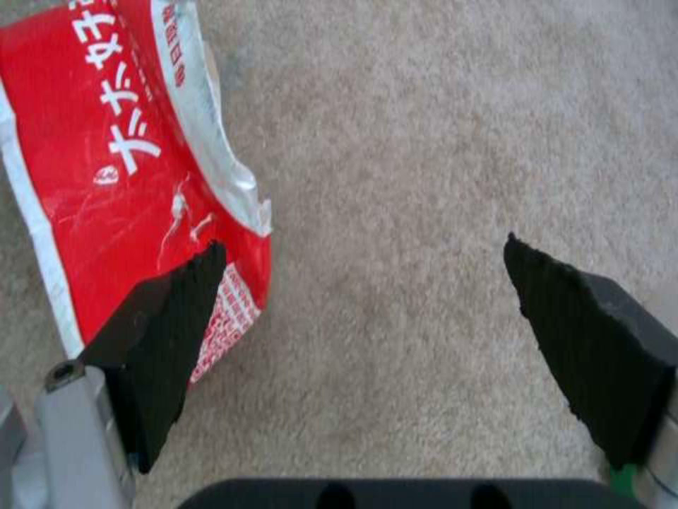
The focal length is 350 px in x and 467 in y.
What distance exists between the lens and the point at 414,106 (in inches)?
11.22

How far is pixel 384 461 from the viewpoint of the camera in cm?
19.1

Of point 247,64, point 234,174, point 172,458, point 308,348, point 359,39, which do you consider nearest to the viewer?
point 234,174

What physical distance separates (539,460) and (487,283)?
96 mm

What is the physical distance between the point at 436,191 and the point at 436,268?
4.9 centimetres

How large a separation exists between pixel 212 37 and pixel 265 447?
7.64 inches

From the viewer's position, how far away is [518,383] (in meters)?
0.24

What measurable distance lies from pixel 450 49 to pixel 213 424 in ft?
1.02

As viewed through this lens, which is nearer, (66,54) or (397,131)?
(66,54)

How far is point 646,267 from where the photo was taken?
13.95 inches

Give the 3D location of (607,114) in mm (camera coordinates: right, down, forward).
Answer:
(324, -127, 417)

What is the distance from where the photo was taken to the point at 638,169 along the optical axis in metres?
0.41

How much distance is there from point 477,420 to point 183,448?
17.4cm

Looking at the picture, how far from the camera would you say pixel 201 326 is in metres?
0.11

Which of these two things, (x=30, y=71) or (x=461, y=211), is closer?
(x=30, y=71)

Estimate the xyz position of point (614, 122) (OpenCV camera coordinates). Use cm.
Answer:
(33.4, -12.0, 41.8)

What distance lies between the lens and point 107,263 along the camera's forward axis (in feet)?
0.49

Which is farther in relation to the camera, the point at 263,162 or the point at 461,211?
the point at 461,211

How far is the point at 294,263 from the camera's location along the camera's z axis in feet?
0.67

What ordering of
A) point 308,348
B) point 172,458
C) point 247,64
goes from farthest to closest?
point 247,64 → point 308,348 → point 172,458

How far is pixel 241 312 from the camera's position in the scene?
0.15 meters

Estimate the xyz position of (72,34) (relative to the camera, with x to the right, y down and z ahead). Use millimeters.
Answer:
(-129, -79, 164)

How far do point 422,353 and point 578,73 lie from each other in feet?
1.22
